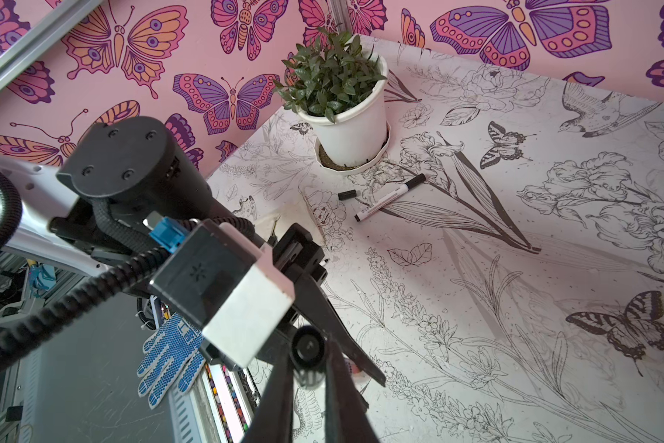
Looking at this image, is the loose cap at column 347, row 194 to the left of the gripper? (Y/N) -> N
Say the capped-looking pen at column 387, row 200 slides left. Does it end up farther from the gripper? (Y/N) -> N
